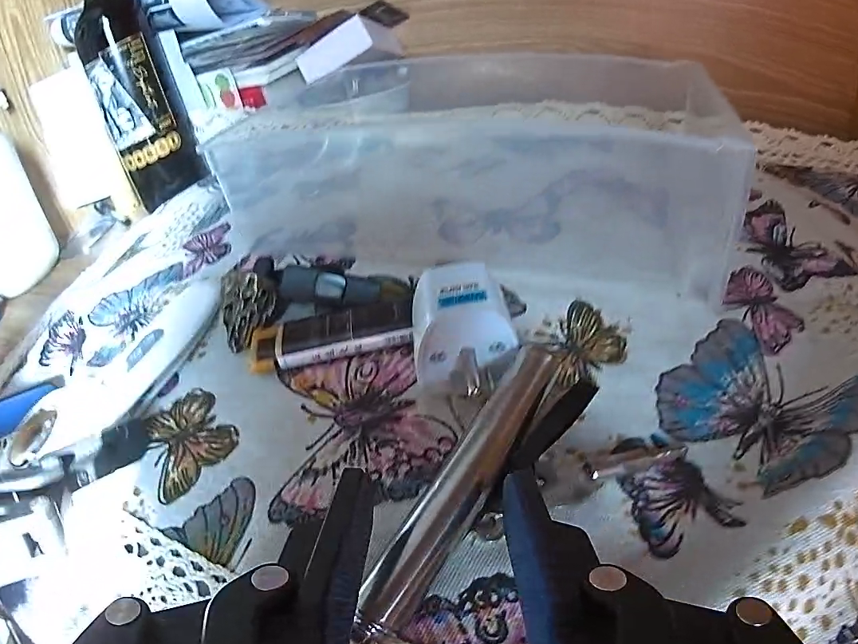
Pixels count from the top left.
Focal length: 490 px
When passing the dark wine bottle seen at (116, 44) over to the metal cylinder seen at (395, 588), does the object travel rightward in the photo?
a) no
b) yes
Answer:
b)
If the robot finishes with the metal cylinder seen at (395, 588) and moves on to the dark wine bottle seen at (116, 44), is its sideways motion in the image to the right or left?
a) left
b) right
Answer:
a)
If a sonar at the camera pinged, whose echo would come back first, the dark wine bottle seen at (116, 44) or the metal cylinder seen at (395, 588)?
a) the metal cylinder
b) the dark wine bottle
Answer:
a)
